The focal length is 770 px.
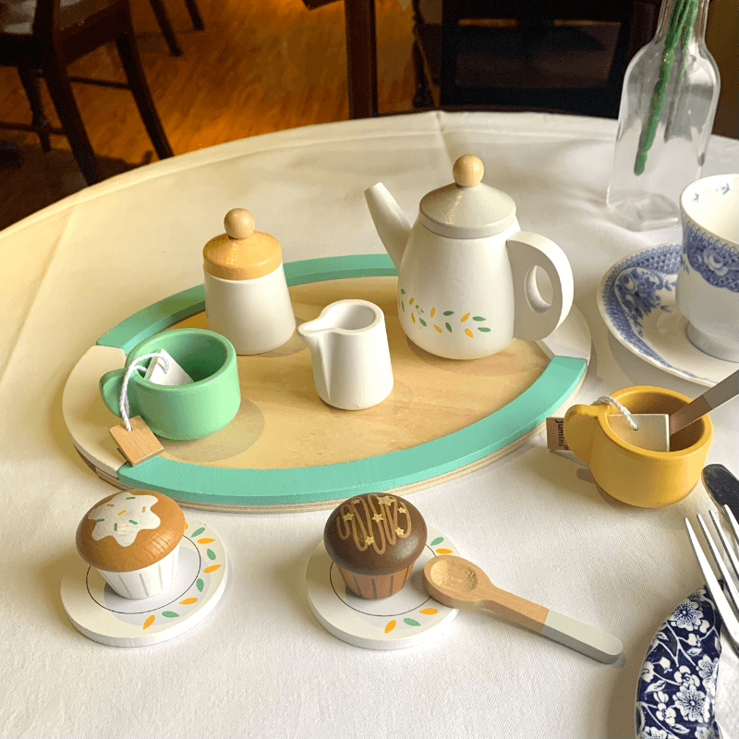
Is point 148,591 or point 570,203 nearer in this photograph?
point 148,591

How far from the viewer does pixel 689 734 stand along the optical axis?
45 centimetres

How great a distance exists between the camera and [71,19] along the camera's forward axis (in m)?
1.93

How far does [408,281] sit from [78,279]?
43cm

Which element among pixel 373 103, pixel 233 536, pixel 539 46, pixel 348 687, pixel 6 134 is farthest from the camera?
pixel 6 134

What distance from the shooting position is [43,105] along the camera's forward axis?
3.12 m

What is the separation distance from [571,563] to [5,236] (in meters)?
0.79

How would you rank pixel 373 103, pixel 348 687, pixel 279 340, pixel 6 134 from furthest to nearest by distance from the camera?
pixel 6 134 > pixel 373 103 > pixel 279 340 > pixel 348 687

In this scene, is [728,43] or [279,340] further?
[728,43]

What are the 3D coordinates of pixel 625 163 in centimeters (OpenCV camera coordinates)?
(33, -26, 98)

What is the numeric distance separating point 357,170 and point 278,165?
0.12m

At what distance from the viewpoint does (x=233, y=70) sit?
10.6 feet

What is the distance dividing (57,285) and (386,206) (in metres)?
0.41

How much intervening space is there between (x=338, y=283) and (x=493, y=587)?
44cm

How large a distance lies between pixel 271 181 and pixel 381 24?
2.69m

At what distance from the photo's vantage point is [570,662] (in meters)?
0.50

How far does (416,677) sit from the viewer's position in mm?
492

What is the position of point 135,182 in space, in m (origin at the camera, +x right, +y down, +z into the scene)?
(-0.33, -0.26, 1.07)

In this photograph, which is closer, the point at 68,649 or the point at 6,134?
the point at 68,649

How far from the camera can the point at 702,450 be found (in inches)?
22.0

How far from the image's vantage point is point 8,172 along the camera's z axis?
254 cm

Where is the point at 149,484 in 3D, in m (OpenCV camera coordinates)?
(-0.18, 0.09, 0.61)

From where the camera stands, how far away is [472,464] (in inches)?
25.2
